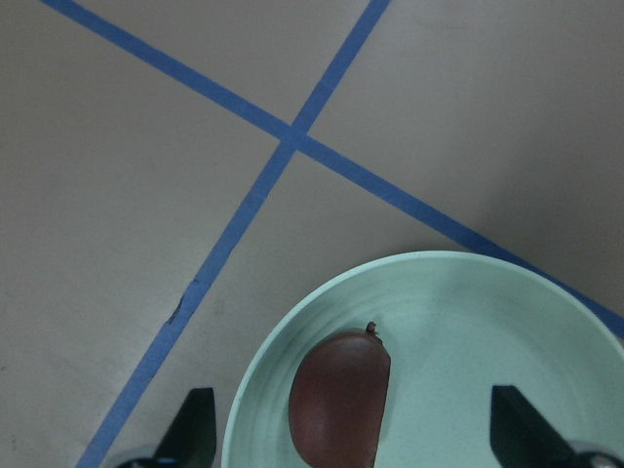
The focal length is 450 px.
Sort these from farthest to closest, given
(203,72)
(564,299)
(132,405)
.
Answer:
(203,72), (132,405), (564,299)

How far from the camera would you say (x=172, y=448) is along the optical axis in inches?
4.38

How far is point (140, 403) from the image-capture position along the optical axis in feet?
0.76

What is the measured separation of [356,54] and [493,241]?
0.415 feet

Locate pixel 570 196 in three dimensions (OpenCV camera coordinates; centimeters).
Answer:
(13.6, -2.0, 24.0)

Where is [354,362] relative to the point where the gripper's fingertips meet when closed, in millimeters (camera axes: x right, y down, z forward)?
(5, -3, 33)

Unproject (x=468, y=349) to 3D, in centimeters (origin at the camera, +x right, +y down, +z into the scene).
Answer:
(7.7, 5.9, 22.8)

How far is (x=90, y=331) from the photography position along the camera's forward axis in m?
0.23

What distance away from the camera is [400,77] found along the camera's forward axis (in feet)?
0.81

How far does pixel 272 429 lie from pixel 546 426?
0.457 ft

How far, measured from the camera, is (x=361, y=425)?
18.9 centimetres

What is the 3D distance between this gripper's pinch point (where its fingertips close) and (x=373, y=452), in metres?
0.05

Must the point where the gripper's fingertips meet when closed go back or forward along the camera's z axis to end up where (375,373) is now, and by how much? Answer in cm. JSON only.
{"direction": "forward", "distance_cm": 3.3}

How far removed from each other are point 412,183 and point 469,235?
0.04 m

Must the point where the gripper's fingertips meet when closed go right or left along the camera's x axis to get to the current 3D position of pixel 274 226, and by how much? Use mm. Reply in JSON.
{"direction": "left", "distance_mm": 34}

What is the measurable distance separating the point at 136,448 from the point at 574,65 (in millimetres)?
309

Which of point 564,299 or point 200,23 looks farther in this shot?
point 200,23

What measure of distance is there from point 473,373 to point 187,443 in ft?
0.52

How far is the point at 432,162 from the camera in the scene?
0.24 meters

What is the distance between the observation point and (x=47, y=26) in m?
0.26

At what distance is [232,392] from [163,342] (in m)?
0.04

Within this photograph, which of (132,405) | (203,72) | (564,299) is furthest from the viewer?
(203,72)

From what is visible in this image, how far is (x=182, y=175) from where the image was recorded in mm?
244

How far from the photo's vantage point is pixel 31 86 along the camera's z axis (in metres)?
0.25

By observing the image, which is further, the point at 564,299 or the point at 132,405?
the point at 132,405

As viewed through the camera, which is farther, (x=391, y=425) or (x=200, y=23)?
(x=200, y=23)

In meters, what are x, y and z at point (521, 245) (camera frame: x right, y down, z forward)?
(0.108, 0.006, 0.237)
